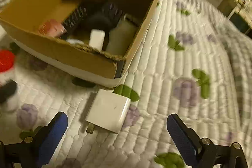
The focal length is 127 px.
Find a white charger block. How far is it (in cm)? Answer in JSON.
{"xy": [108, 113], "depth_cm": 16.6}
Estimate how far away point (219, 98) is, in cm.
14.0
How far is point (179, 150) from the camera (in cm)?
7.9
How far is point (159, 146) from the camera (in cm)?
13.2
